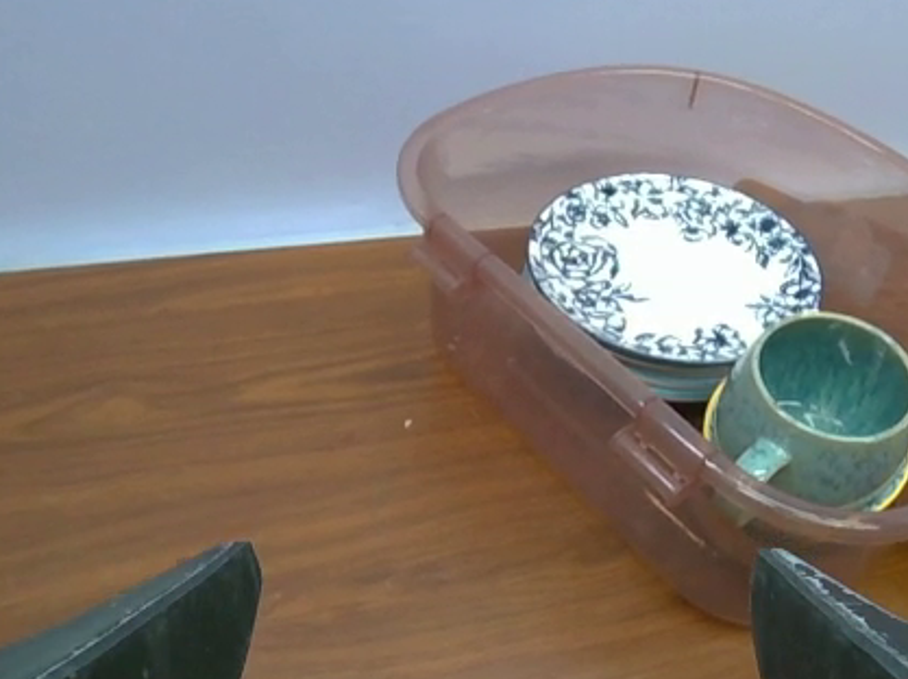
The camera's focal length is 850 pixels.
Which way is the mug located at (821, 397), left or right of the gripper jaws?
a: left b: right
b
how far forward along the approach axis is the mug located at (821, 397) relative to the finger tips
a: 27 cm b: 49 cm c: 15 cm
a
